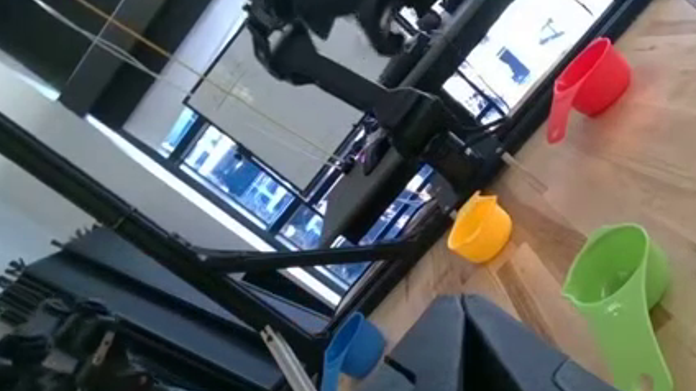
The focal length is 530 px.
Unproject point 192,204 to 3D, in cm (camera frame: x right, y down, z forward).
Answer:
(-95.7, 6.2, 351.1)

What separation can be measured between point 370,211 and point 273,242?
95.90 inches

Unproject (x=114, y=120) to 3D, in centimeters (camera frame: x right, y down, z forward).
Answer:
(-146.5, -46.7, 363.0)

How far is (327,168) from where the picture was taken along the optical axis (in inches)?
121.44

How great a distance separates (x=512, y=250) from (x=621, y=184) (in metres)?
0.14

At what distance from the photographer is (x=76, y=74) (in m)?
3.59

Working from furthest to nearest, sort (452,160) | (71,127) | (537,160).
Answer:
1. (71,127)
2. (452,160)
3. (537,160)

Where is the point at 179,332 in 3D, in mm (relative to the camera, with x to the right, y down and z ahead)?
(-897, 745, 2989)

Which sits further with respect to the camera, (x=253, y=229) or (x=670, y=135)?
(x=253, y=229)

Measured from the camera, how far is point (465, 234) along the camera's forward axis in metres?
0.60

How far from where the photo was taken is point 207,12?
136.84 inches

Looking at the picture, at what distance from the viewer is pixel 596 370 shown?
32.5cm

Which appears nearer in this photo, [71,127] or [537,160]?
[537,160]

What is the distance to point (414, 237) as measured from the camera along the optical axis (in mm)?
789

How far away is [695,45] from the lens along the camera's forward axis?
1.618 feet

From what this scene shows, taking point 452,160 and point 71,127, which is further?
point 71,127

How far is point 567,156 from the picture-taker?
575 mm

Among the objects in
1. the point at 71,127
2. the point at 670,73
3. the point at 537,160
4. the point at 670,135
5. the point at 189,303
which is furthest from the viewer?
the point at 71,127

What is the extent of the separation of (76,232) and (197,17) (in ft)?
5.04

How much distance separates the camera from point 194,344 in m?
2.96

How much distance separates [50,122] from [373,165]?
9.586ft

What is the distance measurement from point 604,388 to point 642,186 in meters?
0.41

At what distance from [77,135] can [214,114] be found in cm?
101.5
